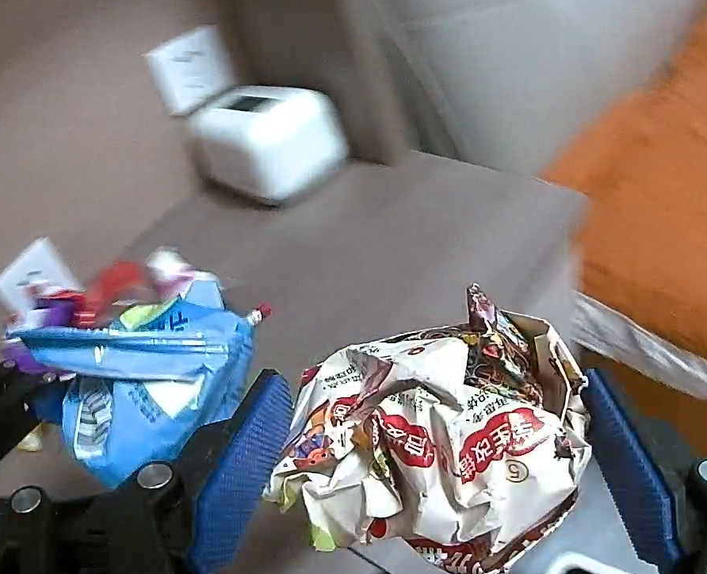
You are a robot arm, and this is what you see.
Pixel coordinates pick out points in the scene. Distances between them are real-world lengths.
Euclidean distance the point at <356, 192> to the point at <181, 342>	34 centimetres
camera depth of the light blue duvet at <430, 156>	Not in frame
